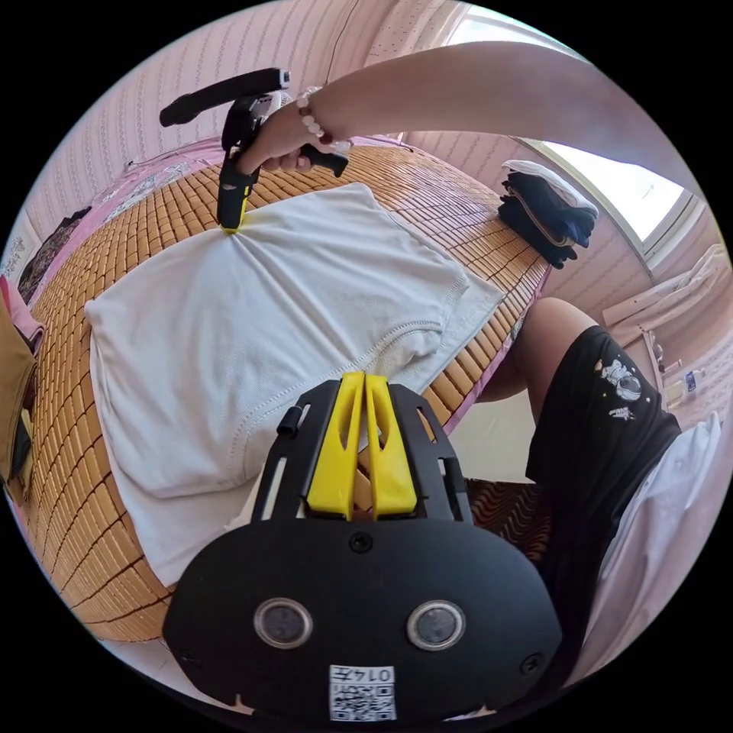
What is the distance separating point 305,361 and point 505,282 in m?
0.384

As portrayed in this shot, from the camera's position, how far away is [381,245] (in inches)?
10.85

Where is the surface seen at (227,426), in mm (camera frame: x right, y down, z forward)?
(-116, 43, 153)

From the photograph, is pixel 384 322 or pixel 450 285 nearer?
pixel 384 322

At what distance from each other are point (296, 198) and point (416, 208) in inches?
9.59

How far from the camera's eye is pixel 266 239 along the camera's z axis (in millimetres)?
243

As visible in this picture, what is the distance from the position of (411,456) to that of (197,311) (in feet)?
0.814

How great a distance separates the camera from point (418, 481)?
0.067 metres

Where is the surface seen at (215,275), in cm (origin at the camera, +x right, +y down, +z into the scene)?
(-18.4, -12.0, 20.5)

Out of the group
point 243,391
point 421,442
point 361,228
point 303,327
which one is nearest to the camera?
point 421,442

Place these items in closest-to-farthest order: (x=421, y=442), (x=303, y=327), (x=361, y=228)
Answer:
(x=421, y=442)
(x=303, y=327)
(x=361, y=228)

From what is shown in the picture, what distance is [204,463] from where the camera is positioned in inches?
5.41

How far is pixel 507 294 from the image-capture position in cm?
32.2

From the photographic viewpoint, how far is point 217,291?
199 mm

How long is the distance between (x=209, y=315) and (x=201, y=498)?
0.176m

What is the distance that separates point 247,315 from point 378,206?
0.300 metres

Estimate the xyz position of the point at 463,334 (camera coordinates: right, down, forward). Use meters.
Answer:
(0.117, -0.048, 0.247)

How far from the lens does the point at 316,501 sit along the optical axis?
6.1cm

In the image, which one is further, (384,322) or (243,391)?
(384,322)

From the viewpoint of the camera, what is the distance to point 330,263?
0.243 meters

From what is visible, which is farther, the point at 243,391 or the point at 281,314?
the point at 281,314

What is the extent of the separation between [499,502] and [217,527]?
1.390ft

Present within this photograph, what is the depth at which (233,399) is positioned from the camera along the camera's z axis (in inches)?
6.36
